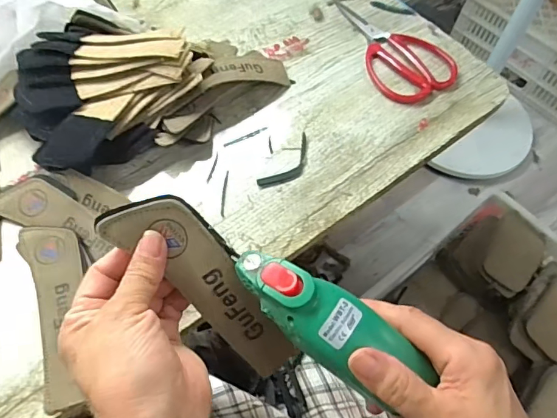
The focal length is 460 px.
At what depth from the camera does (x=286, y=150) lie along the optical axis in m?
0.480

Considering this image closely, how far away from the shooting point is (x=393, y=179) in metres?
0.462

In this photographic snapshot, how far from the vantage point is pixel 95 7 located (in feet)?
1.564

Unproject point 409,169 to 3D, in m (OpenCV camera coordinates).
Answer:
(0.134, -0.041, 0.472)

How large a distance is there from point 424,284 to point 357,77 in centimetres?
44.4

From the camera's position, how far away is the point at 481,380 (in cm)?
24.3

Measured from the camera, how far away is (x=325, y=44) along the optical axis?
56.7 centimetres

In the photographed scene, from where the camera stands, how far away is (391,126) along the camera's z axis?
0.502 metres

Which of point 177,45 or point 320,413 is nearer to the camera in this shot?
point 320,413

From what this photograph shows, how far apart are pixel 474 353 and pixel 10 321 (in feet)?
1.130

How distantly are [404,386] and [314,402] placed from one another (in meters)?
0.193

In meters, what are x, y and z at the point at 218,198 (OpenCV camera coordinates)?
(-0.057, -0.010, 0.442)

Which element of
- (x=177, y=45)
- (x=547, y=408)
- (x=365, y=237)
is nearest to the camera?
(x=177, y=45)

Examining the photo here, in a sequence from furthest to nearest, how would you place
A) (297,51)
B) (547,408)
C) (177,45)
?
(547,408) → (297,51) → (177,45)

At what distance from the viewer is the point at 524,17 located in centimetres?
91.5

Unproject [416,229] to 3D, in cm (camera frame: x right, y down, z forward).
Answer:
(31.3, 4.7, 104.6)

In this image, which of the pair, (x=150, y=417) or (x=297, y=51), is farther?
(x=297, y=51)

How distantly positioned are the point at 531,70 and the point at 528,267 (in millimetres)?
698

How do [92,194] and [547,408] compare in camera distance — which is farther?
[547,408]

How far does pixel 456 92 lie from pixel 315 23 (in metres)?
0.197

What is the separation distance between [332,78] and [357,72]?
0.100ft

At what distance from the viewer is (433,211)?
109.6 centimetres

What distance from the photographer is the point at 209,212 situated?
433mm
